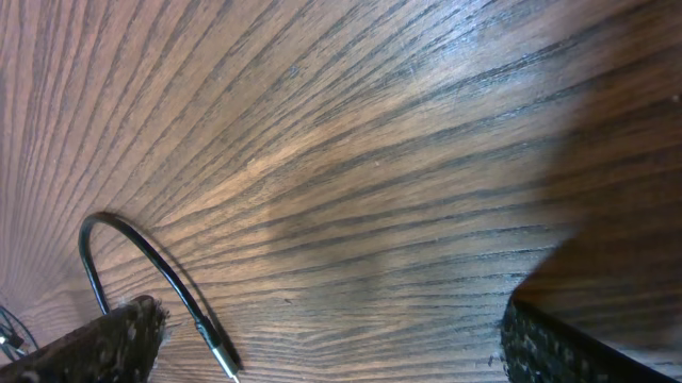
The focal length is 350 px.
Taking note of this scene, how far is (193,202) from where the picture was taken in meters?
0.153

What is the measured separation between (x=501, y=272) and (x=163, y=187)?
5.66 inches

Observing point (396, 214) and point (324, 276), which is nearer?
point (396, 214)

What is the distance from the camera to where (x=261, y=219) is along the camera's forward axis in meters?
0.134

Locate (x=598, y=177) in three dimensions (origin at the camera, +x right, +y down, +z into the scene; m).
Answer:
(0.056, -0.003, 0.073)

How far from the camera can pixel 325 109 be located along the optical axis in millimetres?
100

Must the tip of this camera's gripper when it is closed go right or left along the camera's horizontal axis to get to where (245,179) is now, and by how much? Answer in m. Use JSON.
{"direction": "left", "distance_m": 0.034}

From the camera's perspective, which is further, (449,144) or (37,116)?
(37,116)

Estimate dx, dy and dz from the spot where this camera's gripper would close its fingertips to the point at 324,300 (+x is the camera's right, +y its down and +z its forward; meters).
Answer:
(-0.005, 0.008, 0.040)

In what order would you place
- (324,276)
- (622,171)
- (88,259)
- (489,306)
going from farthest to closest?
(88,259)
(324,276)
(489,306)
(622,171)

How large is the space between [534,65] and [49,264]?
38.8 centimetres

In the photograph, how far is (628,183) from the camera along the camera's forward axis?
0.071m

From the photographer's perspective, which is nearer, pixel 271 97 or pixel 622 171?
pixel 622 171

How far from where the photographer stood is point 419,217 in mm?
99

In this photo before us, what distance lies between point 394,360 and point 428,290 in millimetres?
39

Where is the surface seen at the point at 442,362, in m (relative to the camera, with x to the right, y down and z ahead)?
(0.036, 0.059, 0.117)

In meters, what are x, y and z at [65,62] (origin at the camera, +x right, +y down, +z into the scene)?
(-0.126, -0.059, 0.159)

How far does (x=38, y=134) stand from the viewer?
0.673 feet

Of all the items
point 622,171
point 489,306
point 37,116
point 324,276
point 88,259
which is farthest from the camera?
point 88,259

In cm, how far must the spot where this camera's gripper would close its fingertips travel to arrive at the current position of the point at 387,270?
2.6

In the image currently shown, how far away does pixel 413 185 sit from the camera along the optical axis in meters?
0.096

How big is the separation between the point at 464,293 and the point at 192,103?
0.113 meters

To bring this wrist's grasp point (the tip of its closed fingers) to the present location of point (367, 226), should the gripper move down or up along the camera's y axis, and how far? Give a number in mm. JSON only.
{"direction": "up", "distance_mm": 23}

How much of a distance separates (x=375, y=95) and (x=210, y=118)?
0.066 m

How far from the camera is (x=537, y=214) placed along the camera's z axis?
82 millimetres

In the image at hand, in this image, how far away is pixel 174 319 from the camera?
0.708ft

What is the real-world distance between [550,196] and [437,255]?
0.034 metres
